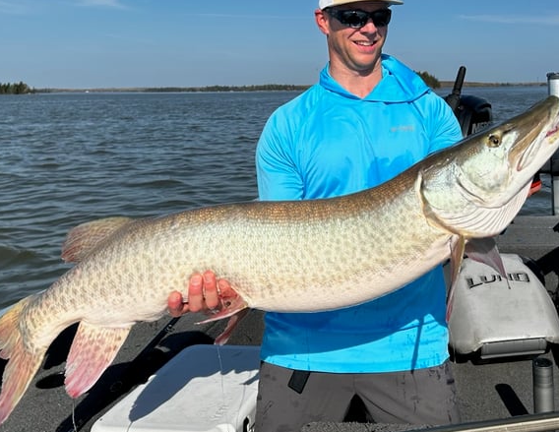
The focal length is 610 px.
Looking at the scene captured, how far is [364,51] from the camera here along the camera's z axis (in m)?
2.76

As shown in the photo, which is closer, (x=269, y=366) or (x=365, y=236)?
(x=365, y=236)

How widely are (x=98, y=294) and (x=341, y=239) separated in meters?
1.09

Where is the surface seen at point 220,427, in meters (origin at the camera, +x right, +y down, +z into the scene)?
(-0.28, 1.00, 2.90)

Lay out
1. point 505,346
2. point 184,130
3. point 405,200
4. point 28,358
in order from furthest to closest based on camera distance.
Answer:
point 184,130 → point 505,346 → point 28,358 → point 405,200

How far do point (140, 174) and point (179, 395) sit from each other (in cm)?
1376

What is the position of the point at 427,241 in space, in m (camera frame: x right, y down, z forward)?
(0.55, 0.10, 2.31)

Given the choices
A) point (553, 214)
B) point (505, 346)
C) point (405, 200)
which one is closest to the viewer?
point (405, 200)

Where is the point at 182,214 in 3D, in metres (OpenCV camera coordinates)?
(-0.41, -0.01, 2.59)

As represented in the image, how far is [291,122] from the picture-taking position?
280 centimetres

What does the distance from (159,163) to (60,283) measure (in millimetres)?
15730

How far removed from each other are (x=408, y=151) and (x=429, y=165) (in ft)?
1.49

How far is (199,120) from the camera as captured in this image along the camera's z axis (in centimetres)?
3681

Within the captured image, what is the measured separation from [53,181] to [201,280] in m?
14.3

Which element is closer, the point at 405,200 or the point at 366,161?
the point at 405,200

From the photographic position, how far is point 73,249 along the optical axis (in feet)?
9.53

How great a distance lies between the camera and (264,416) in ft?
9.22

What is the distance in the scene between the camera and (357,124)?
2.75m

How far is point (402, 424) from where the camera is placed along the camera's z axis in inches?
104

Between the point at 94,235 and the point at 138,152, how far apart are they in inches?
727

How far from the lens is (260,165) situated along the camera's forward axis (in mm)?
2796

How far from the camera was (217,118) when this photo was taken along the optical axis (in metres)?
38.8

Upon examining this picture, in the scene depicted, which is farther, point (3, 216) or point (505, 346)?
point (3, 216)
